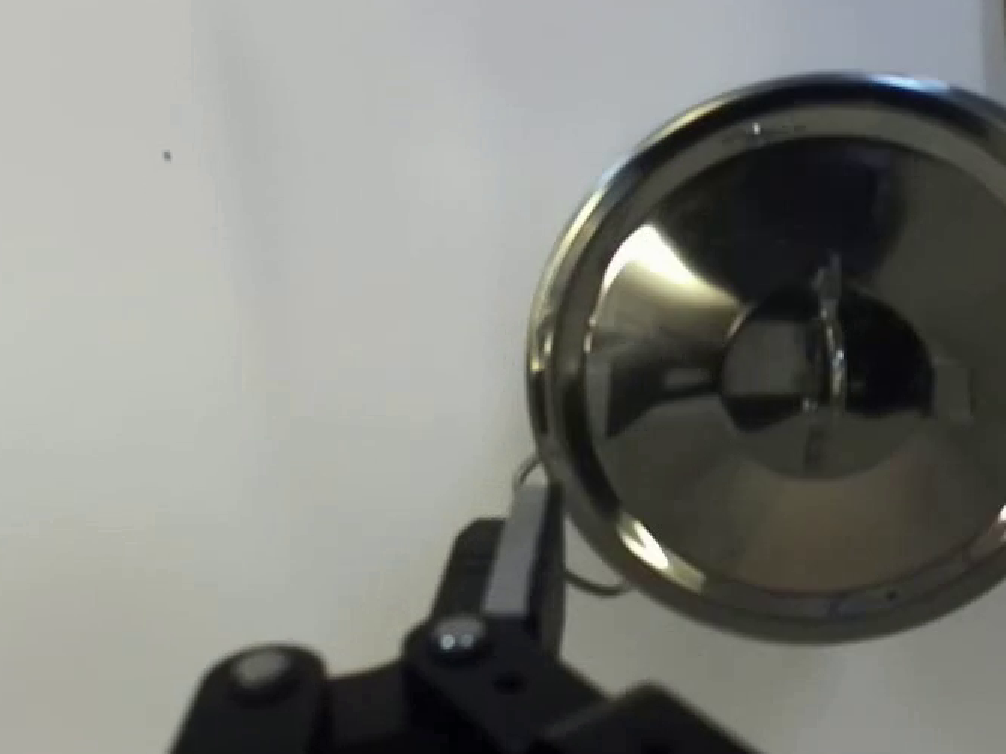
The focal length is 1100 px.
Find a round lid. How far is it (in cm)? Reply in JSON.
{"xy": [834, 319], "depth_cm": 17.5}
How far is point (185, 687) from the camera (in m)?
0.277
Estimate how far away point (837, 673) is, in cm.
27.2
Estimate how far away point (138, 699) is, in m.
0.278
